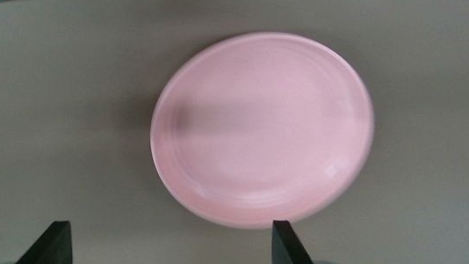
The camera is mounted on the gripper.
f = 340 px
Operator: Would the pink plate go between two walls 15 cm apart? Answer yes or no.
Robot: No.
